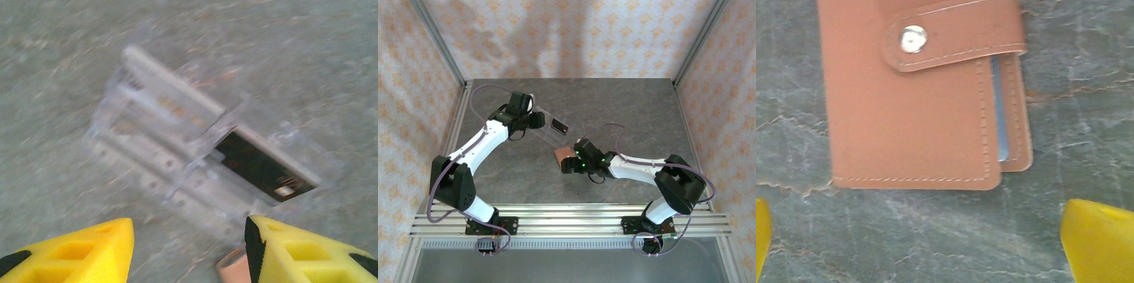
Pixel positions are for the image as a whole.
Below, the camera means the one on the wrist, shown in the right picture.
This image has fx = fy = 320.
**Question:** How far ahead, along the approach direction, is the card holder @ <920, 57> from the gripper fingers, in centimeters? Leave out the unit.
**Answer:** 3.4

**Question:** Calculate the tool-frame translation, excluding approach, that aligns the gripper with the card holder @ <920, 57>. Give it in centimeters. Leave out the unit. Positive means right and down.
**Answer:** 0.1, -3.7

